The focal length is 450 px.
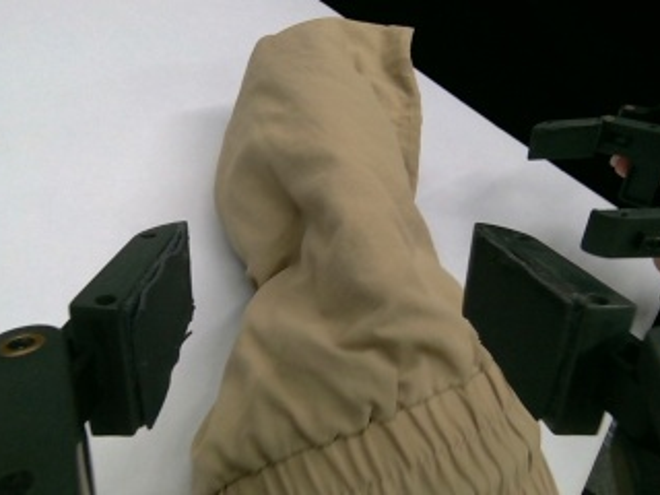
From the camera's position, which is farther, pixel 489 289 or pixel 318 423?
pixel 318 423

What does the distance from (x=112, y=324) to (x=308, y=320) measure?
0.083 meters

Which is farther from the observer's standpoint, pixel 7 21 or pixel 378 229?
pixel 7 21

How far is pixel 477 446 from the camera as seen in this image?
5.02 inches

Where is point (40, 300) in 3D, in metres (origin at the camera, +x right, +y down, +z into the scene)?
(-0.122, 0.022, 0.179)

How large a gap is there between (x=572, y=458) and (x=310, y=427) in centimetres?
17.4

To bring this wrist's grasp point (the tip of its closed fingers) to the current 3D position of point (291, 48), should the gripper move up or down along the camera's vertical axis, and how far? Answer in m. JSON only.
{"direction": "up", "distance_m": 0.101}

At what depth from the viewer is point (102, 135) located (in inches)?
10.15

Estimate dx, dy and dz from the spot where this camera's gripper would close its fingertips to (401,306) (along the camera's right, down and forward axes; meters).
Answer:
(0.018, 0.015, 0.020)

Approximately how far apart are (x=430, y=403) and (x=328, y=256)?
0.176 feet

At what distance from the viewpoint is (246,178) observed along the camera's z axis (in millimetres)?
199

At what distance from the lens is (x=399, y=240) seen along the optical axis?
0.149 m

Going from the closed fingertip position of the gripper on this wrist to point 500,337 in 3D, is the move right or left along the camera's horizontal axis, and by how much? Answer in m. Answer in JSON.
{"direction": "right", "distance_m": 0.033}

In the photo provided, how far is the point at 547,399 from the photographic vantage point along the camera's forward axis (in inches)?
3.15

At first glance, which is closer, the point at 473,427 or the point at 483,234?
the point at 483,234

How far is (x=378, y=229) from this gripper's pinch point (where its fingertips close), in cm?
3.8

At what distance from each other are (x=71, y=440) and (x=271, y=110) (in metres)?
0.169

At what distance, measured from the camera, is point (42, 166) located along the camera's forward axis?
226 millimetres

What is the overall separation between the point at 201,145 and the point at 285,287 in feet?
0.517

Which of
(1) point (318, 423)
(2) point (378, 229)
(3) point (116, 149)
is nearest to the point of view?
(1) point (318, 423)

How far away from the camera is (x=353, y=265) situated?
140mm

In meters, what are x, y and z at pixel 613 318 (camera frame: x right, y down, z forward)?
(0.045, 0.011, 0.074)

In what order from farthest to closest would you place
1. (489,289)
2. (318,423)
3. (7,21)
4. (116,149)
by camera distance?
1. (7,21)
2. (116,149)
3. (318,423)
4. (489,289)

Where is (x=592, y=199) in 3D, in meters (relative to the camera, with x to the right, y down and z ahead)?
(0.251, -0.046, 0.445)

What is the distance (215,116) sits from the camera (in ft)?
1.022

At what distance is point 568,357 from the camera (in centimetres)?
7.7
